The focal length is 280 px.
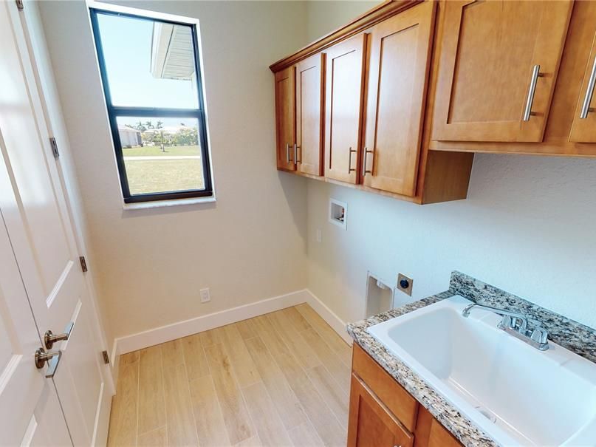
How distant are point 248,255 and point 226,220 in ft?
1.25

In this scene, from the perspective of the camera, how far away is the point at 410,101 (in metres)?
1.07

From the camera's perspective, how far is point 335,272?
238 centimetres

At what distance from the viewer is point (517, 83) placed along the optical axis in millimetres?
745

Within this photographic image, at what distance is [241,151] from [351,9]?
3.90ft

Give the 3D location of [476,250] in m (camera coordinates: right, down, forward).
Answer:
(0.80, 0.12, 1.25)

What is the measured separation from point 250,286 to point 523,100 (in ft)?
7.59

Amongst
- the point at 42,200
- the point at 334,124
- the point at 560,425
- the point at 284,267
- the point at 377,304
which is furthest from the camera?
the point at 284,267

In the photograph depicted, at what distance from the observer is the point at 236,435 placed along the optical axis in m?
1.61

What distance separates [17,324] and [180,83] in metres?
1.83

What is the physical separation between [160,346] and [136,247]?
0.85 meters

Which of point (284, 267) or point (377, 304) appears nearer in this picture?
point (377, 304)

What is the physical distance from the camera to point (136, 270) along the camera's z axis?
2.15m

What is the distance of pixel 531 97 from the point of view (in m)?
0.71

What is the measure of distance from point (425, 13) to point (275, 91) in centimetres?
141

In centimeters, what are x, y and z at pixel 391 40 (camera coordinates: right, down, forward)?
(38, -74, 113)

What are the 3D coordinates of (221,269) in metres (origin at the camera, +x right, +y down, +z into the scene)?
(-0.65, 0.39, 2.44)

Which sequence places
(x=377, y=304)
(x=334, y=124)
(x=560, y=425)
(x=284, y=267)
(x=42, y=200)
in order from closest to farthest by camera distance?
1. (x=560, y=425)
2. (x=42, y=200)
3. (x=334, y=124)
4. (x=377, y=304)
5. (x=284, y=267)

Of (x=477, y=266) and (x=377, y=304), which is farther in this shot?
(x=377, y=304)

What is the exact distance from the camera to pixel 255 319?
2.65 metres

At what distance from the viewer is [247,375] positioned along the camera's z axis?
2016 millimetres

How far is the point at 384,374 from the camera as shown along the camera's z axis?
3.21 feet

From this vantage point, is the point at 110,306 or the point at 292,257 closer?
the point at 110,306
